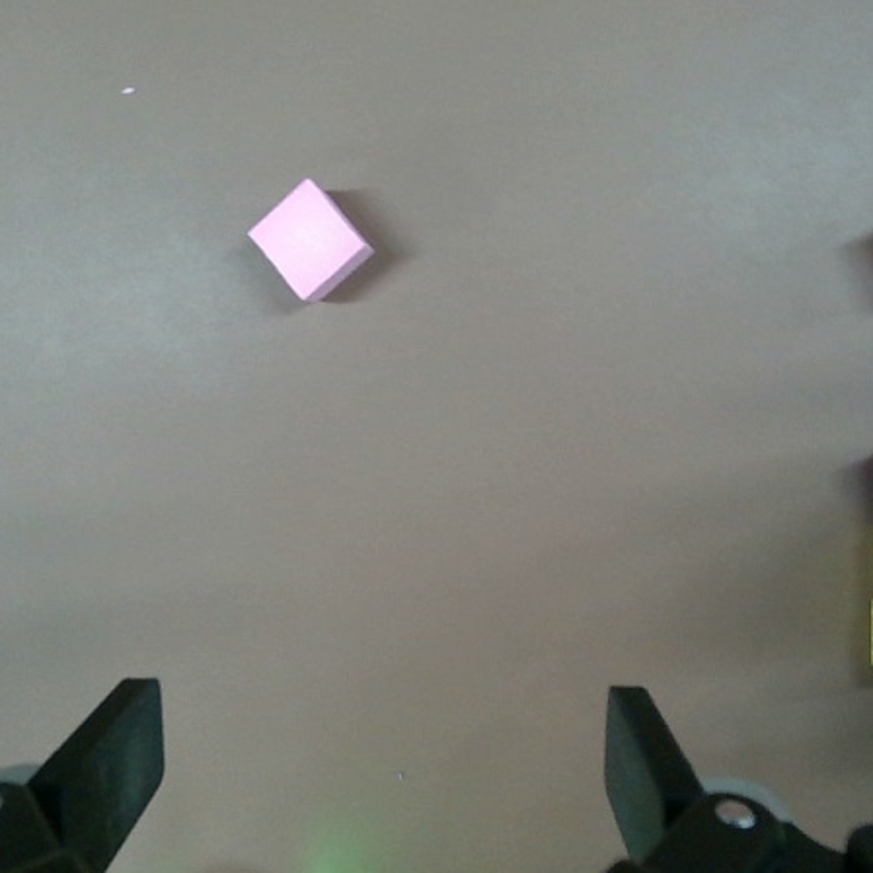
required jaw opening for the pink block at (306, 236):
0.07 m
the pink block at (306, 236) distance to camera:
0.54 m
